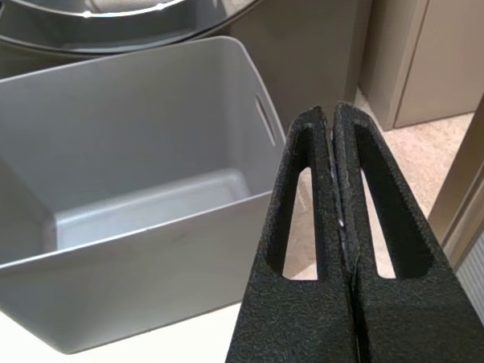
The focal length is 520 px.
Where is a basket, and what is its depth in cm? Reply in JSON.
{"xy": [109, 191], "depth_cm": 82.3}
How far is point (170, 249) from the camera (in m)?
0.553
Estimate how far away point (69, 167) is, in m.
0.757
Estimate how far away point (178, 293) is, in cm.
64.9
